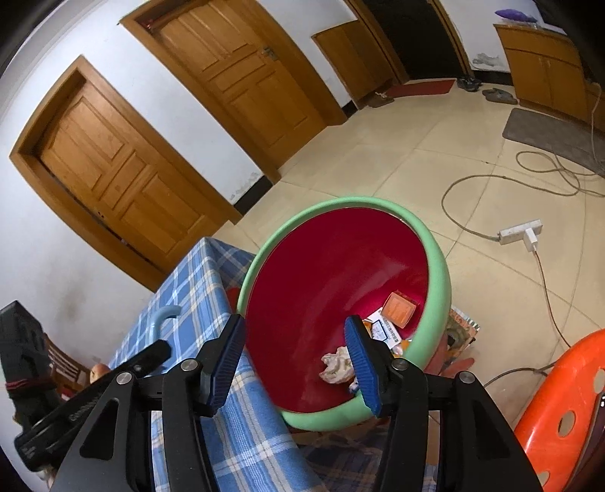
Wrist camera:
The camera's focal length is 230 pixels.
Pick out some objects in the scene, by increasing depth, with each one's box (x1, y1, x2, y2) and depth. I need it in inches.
1. crumpled white tissue: [319, 346, 354, 384]; 12.7 in
2. orange small box: [382, 292, 416, 329]; 13.7 in
3. red doormat: [386, 79, 455, 98]; 55.2 in

